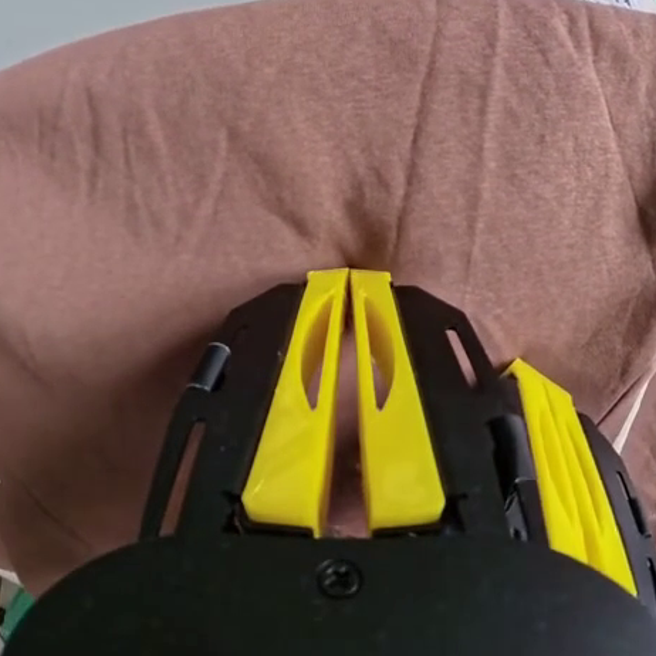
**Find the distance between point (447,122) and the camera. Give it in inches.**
5.3 in

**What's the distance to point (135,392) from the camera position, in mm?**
160 mm

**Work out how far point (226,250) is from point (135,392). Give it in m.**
0.073 m

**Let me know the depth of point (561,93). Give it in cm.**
12.7 cm

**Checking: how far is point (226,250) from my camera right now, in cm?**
15.0 cm

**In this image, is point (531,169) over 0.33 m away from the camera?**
No

